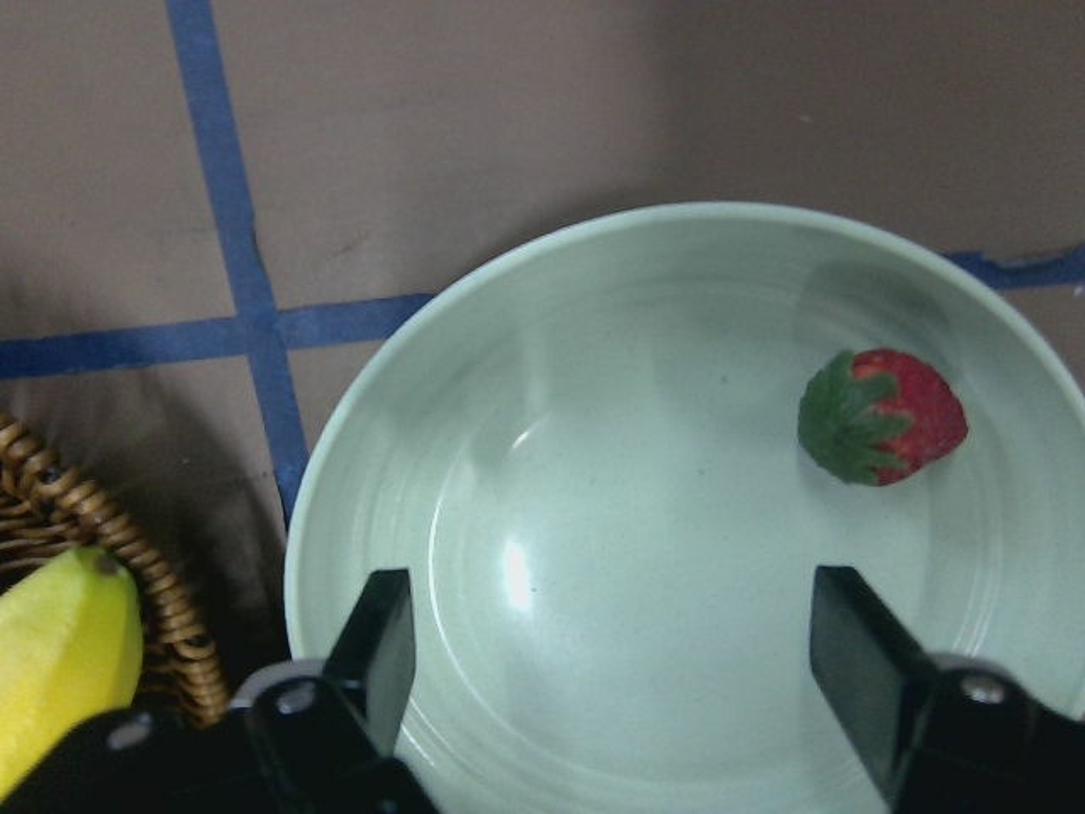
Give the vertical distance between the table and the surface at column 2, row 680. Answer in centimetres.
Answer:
6.3cm
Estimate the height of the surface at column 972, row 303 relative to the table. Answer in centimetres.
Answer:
2.5cm
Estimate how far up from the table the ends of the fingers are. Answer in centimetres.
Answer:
4.8cm
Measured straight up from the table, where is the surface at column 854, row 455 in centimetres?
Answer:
2.7cm
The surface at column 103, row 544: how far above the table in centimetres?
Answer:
3.9cm
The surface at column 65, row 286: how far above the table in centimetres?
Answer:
0.0cm
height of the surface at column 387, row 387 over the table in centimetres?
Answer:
2.2cm
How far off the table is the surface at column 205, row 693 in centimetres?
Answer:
3.6cm
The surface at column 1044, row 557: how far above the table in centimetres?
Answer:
1.7cm
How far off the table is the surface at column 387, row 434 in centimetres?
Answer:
1.6cm
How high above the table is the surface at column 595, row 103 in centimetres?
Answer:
0.0cm
